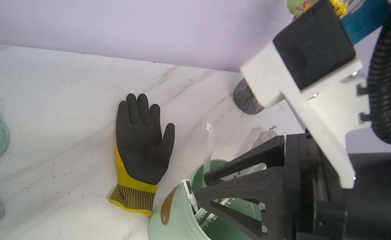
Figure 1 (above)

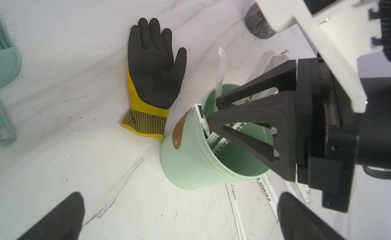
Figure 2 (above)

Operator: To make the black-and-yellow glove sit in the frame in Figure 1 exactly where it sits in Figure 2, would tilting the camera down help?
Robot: yes
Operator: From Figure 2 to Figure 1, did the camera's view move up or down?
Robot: up
